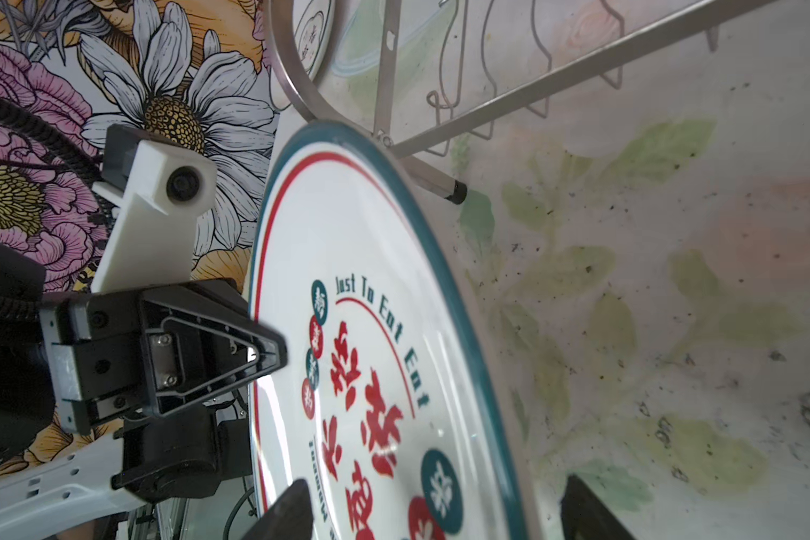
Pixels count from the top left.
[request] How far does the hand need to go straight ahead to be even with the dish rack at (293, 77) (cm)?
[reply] about 15.1 centimetres
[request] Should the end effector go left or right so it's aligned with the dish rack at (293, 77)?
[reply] left
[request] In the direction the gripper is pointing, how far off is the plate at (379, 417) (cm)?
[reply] about 2.0 centimetres
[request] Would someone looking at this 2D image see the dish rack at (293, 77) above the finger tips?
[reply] yes
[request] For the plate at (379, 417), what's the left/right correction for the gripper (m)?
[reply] 0.018 metres to the left
